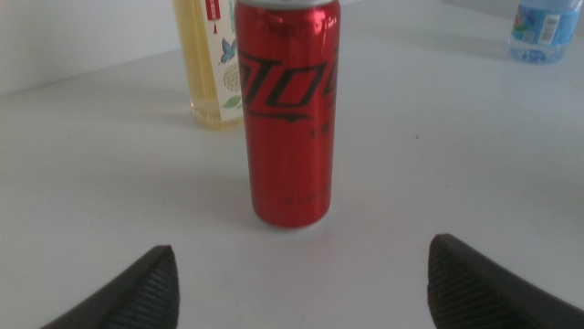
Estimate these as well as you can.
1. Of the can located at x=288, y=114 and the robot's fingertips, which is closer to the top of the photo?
the can located at x=288, y=114
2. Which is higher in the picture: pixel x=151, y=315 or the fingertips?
the fingertips
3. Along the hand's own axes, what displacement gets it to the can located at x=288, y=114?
5 millimetres to the left / 18 millimetres up / 114 millimetres forward
